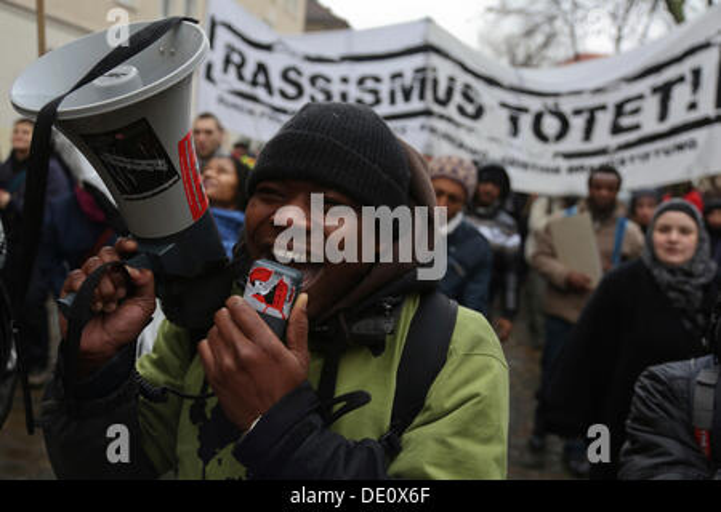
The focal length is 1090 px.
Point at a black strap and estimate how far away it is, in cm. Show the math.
Pixel: (44, 159)
Opposite edges: (28, 431), (149, 24)
Apparent size = √((149 − 28)² + (431 − 24)²) = 425 px
Actual size ≈ 46.0 cm
Distance from the camera = focal length × actual size / apparent size = 1090 × 46.0 / 425 = 118.0 cm
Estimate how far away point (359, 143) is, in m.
1.299
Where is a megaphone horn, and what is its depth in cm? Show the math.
Pixel: (128, 140)
Opposite edges: (93, 34), (189, 325)
Apparent size = √((189 − 93)² + (325 − 34)²) = 306 px
Actual size ≈ 34.8 cm
Distance from the camera = focal length × actual size / apparent size = 1090 × 34.8 / 306 = 124.0 cm
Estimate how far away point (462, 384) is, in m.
1.232
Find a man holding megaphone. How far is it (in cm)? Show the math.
Pixel: (244, 308)
Opposite edges: (18, 82), (503, 476)
Apparent size = √((503 − 18)² + (476 − 82)²) = 625 px
Actual size ≈ 71.8 cm
Distance from the camera = focal length × actual size / apparent size = 1090 × 71.8 / 625 = 125.2 cm
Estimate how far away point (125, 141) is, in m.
1.209
